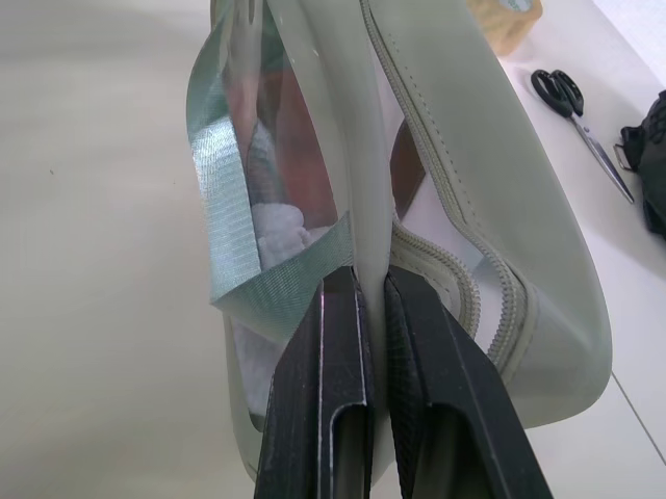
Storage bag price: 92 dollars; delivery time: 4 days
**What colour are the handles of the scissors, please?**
Black

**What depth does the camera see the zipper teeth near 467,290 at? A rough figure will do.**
0.09 m

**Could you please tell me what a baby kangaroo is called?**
A joey

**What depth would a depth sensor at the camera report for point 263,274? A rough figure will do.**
0.13 m

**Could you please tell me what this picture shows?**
A dark two-fingered gripper is holding the edge of a pale grey-green zippered bag with a clear panel, above a light-coloured surface.

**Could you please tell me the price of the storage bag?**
The storage bag costs 92 dollars.

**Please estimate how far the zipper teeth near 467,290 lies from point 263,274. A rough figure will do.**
0.06 m

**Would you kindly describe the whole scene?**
A gripper with dark fingers pinches a pale grey-green bag that has a zip, a shiny teal strap and a see-through panel with soft greyish items visible behind it. On the white surface nearby are a pair of scissors, a tan object and part of a black item at the edge of the view.

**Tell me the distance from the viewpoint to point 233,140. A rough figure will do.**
0.18 m

